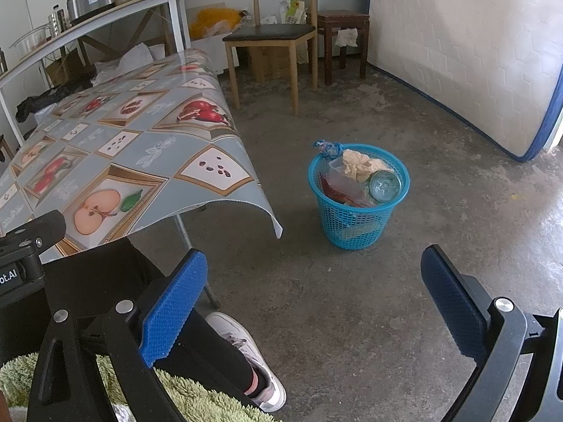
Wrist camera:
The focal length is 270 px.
15 cm of clearance, enough for the greenish bottle?
[1] No
[2] Yes
2
Report the depth value at the greenish bottle.
[1] 34.3 cm
[2] 56.3 cm
2
how far is the blue plastic basket seen at [358, 220] from the blue wrapper seen at [328, 148] in real life
[1] 9.7 cm
[2] 43.6 cm
[3] 20.6 cm
[4] 4.6 cm
3
What's the z-distance of the blue wrapper from the camera?
[1] 69.1 cm
[2] 36.8 cm
[3] 129.8 cm
1
